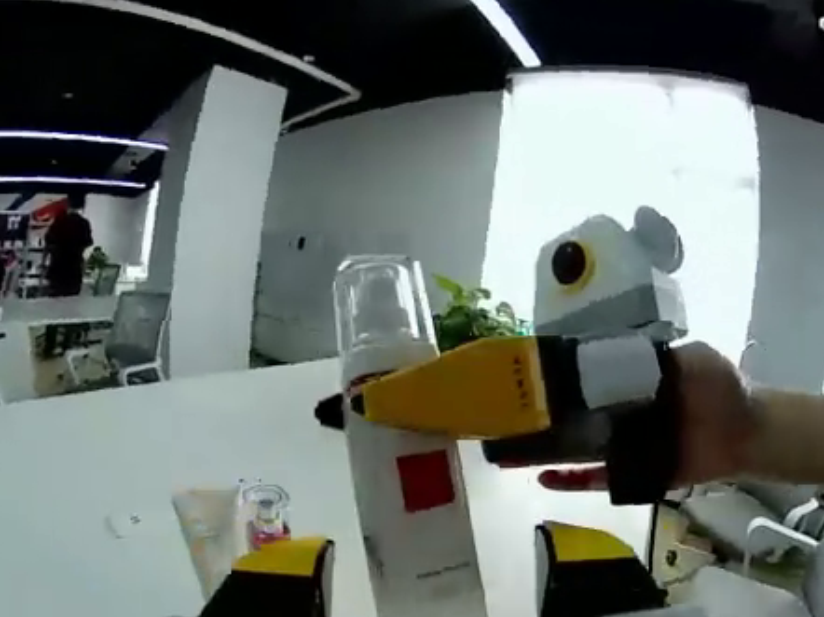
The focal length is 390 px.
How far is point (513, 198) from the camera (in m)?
2.478
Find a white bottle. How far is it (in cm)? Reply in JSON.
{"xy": [407, 476], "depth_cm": 9.6}
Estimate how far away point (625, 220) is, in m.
2.078
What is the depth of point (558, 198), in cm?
230.5
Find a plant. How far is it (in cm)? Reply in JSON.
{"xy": [466, 321], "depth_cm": 102.6}
